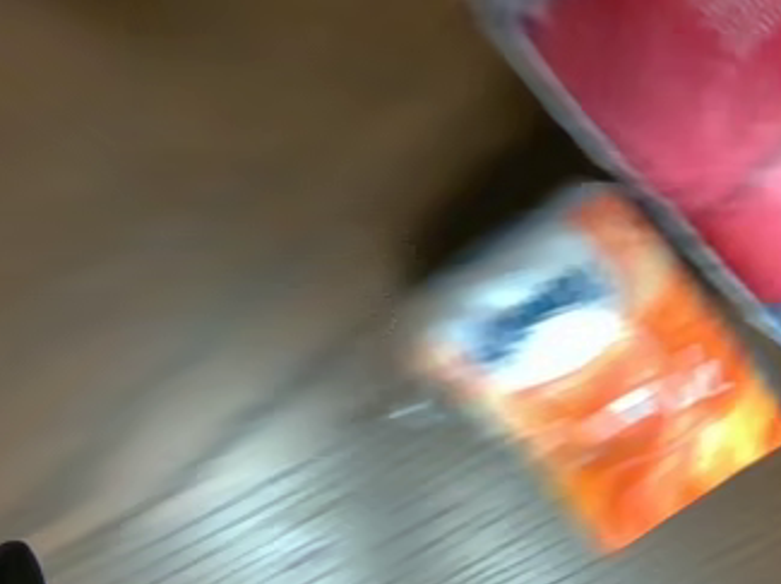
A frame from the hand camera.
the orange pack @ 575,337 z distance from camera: 155mm
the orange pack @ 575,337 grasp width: 48mm
